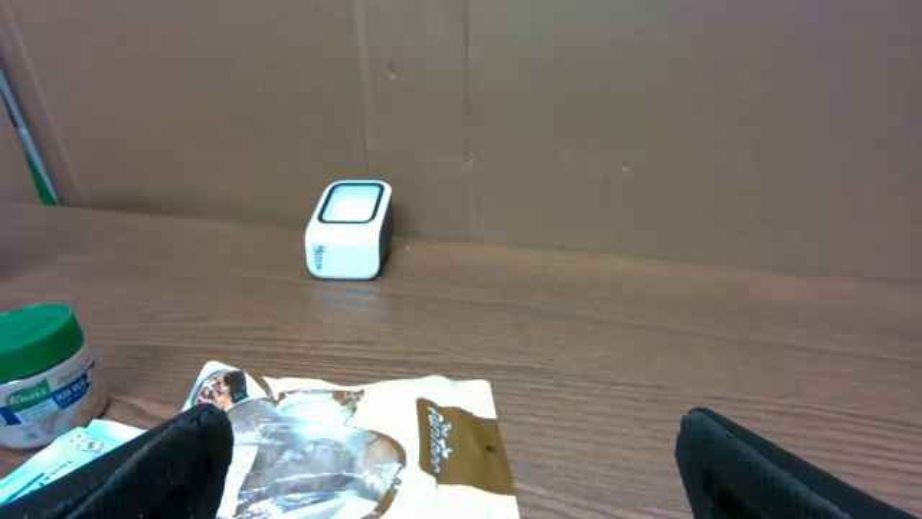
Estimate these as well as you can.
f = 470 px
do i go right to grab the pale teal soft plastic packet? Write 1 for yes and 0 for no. 0
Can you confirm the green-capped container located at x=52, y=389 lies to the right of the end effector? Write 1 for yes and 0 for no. 0
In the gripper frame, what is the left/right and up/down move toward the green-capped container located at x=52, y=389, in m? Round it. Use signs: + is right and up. [-0.28, -0.15]
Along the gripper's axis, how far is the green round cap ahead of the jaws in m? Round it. 0.20
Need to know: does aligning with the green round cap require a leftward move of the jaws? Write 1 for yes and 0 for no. 1
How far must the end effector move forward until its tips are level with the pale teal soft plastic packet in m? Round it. 0.15
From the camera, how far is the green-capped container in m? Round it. 0.32
